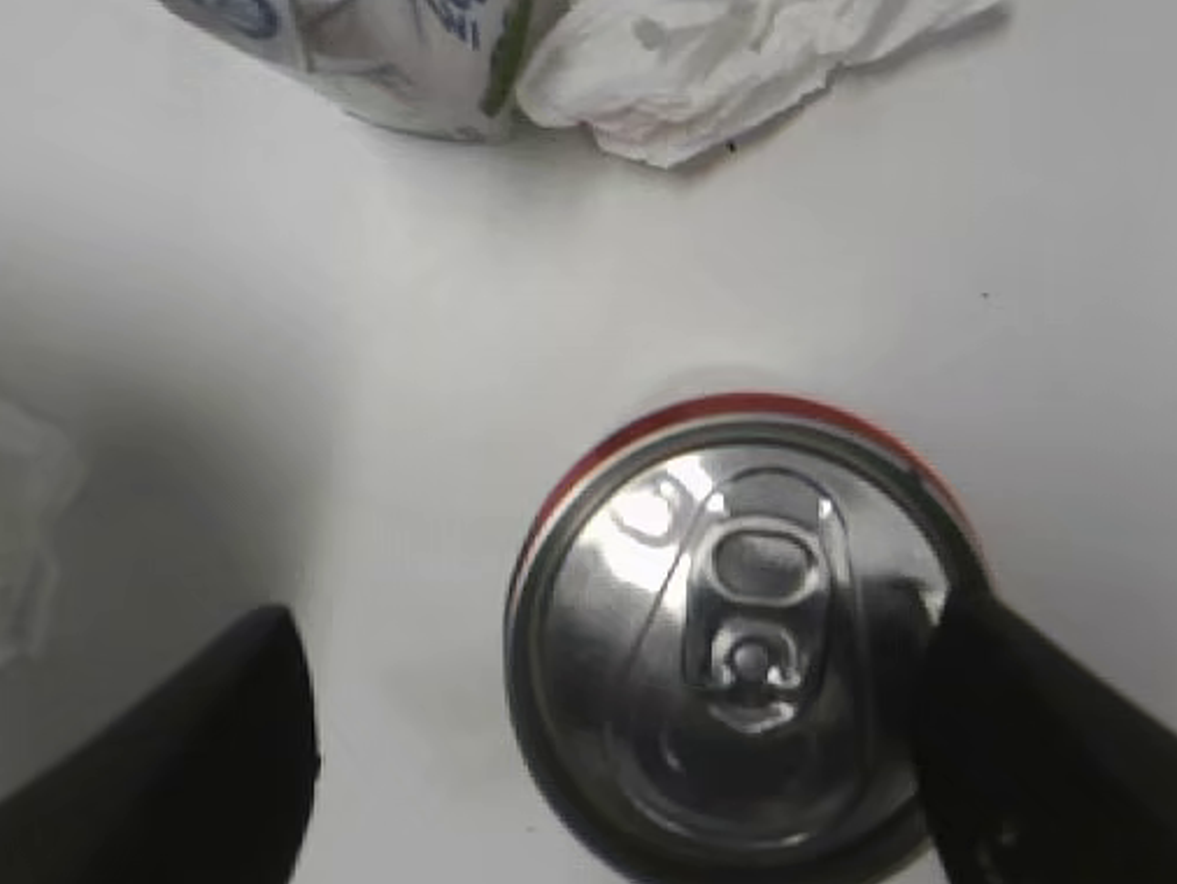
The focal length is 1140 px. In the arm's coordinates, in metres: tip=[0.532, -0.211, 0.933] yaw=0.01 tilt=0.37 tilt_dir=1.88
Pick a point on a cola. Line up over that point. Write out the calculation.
Cola: pixel (729, 645)
Going straight down, the gripper lands at: (625, 691)
Gap right in the picture: about 0.011 m
Gap up in the picture: about 0.005 m
Picture right, in the arm's axes = (cos(yaw), sin(yaw)) = (cos(0.01), sin(0.01)) = (1.000, 0.010)
Picture up, in the arm's axes = (-sin(yaw), cos(yaw)) = (-0.010, 1.000)
Move = gap right * picture right + gap up * picture up = 0.011 * (1.000, 0.010) + 0.005 * (-0.010, 1.000) = (0.011, 0.005) m
Goal = tip + move = (0.532, -0.211) + (0.011, 0.005) = (0.543, -0.206) m
Distance to move = sqrt(0.011^2 + 0.005^2) = 0.012 m
Lined up before moving (within 0.02 m)? 0.012 < 0.02, so yes
